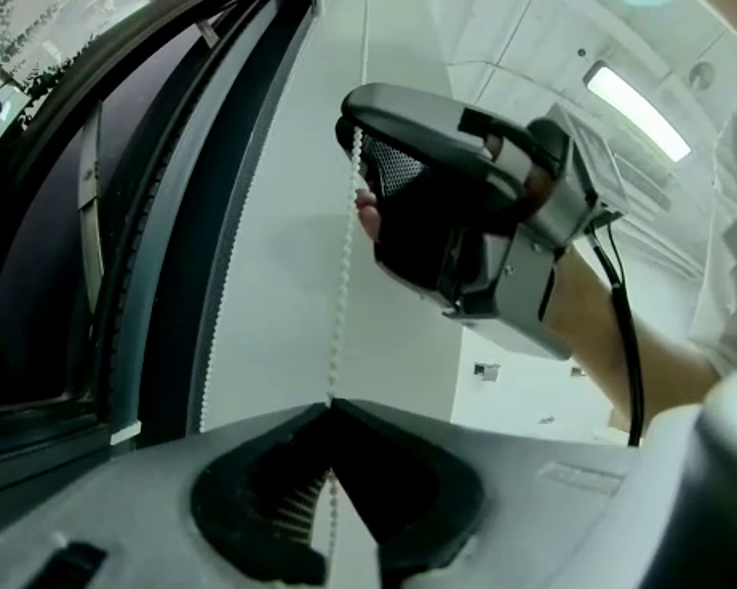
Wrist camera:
Tell me the distance between the camera and the spot at pixel [306, 216]. Round it.
Answer:
About 9 inches
Tell me the distance between the camera and the spot at pixel [128, 130]. Round it.
Answer:
About 7 inches
Tell me the distance between the camera and the spot at pixel [203, 194]. Round it.
Answer:
About 7 inches
Tell me the distance between the camera and the spot at pixel [133, 232]. Round it.
Answer:
About 5 inches
Tell me the distance between the camera and the spot at pixel [171, 178]. Round it.
Answer:
About 5 inches
Tell me the distance between the camera and the spot at pixel [187, 106]. Round it.
Answer:
About 5 inches
Distance from the spot at pixel [171, 178] to the spot at pixel [306, 216]? Round it.
Answer:
About 5 inches
